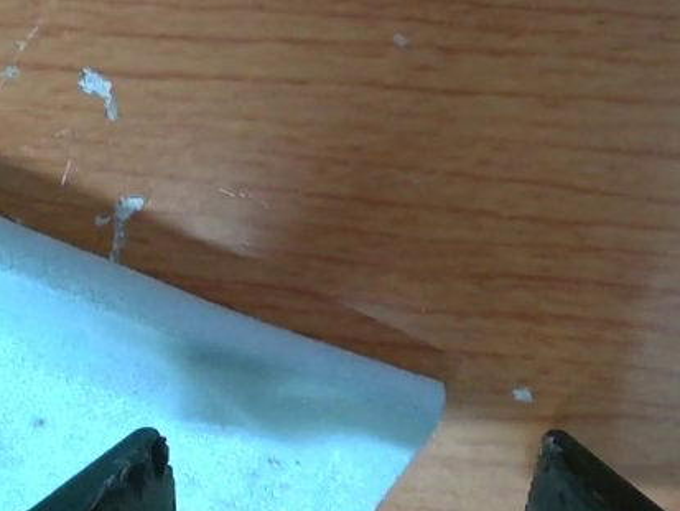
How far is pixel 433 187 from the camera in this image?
8.6 cm

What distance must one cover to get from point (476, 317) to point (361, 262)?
1.8cm

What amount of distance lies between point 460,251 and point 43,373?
0.238 ft

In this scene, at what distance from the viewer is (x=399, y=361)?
0.097m

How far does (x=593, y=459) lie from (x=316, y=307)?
4.2cm

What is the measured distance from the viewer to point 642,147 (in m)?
0.079

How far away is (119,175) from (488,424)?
0.217 ft

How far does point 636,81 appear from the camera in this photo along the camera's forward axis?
7.7cm

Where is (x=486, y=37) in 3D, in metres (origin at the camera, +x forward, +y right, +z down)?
(0.078, 0.018, -0.027)

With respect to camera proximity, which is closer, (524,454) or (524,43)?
(524,43)

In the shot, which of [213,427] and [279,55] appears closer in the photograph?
[279,55]

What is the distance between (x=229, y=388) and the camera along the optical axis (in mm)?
101

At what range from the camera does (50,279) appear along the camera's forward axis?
0.096 m

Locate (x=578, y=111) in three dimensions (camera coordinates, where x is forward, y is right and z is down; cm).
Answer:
(7.9, 3.0, -1.8)

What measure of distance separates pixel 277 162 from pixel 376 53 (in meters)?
0.020

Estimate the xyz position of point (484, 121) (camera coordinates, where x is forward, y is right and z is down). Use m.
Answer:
(0.081, 0.018, -0.017)

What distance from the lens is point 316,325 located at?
0.097 meters

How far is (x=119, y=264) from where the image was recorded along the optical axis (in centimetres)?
9.9

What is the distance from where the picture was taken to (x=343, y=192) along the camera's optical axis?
8.8cm

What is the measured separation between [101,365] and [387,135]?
0.060 meters
